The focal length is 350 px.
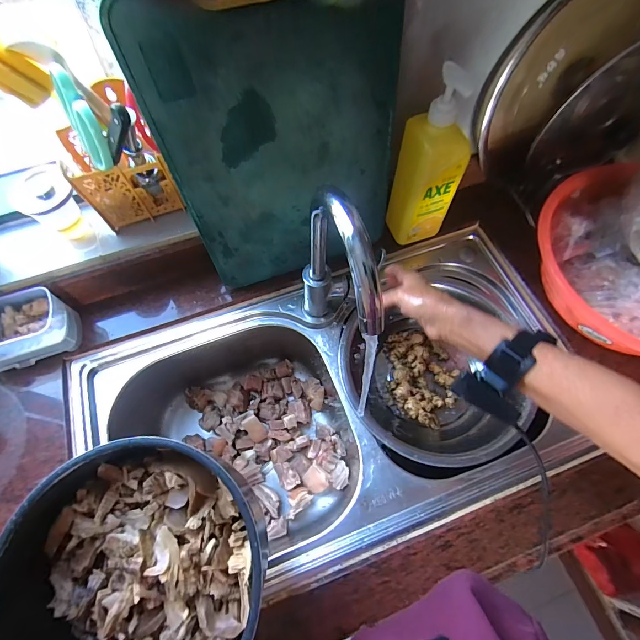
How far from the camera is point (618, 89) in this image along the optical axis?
0.514 metres

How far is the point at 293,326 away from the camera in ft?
2.037

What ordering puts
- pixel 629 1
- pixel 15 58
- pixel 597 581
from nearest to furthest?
pixel 15 58 < pixel 629 1 < pixel 597 581

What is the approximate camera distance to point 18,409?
57.0cm

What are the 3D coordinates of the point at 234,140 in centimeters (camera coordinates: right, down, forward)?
(-10.2, -21.4, 42.3)

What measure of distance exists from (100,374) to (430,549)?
1.826 ft

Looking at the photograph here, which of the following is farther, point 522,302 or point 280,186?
point 522,302

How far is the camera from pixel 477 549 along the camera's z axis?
1.501ft

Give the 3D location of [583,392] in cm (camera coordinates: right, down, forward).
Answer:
(22.5, 6.1, 30.3)

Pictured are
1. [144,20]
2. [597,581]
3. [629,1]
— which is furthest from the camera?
[597,581]

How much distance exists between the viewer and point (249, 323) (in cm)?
62.3

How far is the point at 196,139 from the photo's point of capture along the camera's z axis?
40.9 cm

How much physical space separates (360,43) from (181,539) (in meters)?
0.550

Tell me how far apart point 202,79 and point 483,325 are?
1.258 feet

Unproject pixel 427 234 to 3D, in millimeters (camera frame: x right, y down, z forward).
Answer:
(193, -154, 635)

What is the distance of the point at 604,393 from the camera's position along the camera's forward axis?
0.957 ft

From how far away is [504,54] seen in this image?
0.493 meters

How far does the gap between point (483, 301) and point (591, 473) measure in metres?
0.292

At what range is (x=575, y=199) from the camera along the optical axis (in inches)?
22.26

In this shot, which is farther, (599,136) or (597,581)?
(597,581)

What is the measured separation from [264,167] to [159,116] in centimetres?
13.2

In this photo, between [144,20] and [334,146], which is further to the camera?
[334,146]

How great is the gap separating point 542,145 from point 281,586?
76.8 cm
